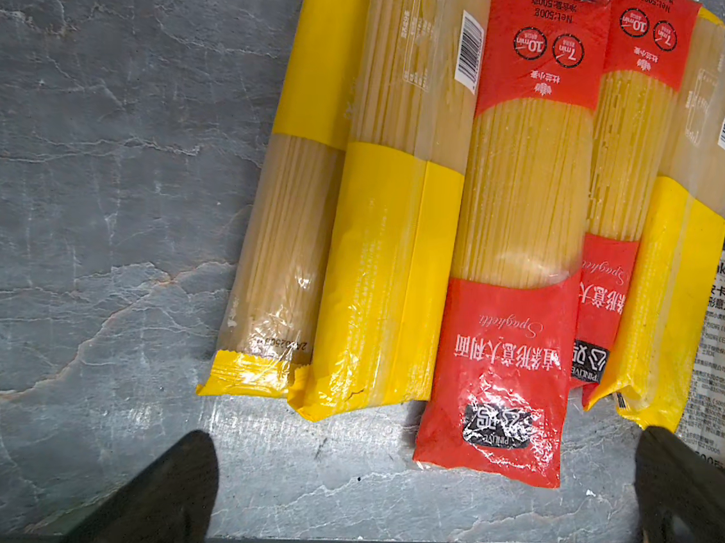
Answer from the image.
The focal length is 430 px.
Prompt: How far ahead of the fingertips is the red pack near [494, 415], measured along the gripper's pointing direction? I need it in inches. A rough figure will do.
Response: 4

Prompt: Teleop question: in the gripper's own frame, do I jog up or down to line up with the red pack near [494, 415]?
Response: down

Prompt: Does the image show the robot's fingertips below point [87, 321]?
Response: yes

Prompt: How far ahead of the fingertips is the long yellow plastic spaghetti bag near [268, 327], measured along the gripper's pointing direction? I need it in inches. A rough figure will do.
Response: 4

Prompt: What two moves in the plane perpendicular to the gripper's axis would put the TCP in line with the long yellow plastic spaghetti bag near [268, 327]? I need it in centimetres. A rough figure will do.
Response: left: 8, down: 5

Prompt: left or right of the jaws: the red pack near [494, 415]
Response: right

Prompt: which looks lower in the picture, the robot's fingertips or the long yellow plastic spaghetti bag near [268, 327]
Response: the robot's fingertips

